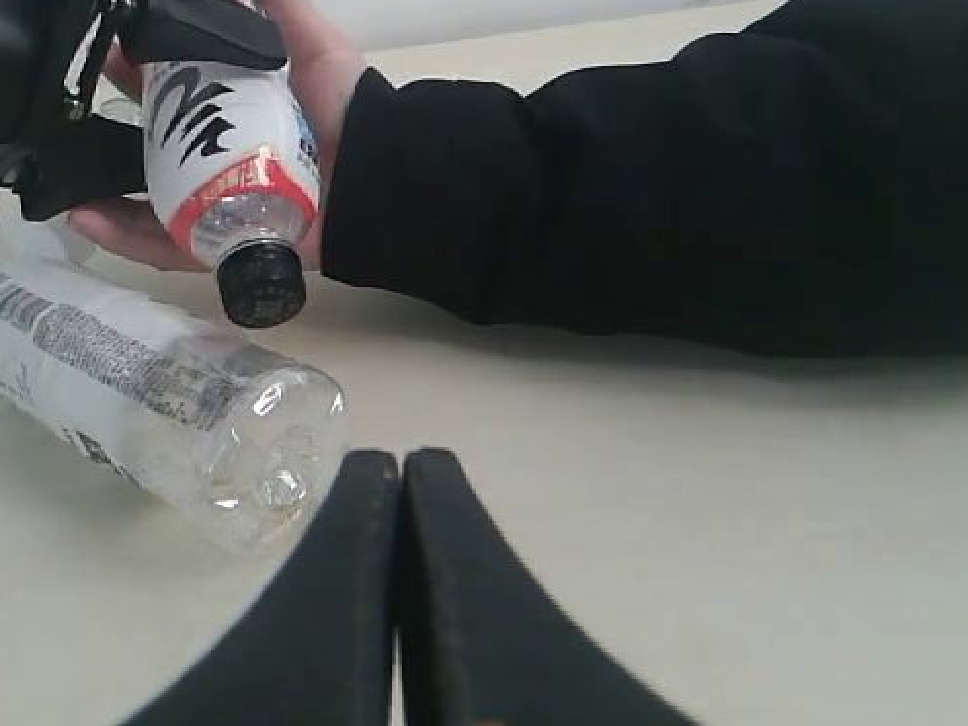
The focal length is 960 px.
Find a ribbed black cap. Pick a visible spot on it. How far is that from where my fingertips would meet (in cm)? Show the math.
Where the fingertips would meet: pixel (390, 509), depth ≈ 12.0 cm
Ribbed black cap: pixel (258, 285), depth ≈ 27.9 cm
Ahead = object depth − fingertip depth = 27.9 − 12.0 = 15.9 cm
Right of the fingertips ≈ -3.9 cm
Down from the fingertips ≈ -2.3 cm
Distance = √(ahead² + right² + down²) = √(15.9² + (-3.9)² + (-2.3)²) = 16.5 cm
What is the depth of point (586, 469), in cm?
34.4
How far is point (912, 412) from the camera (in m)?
0.341
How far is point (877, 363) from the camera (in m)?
0.362
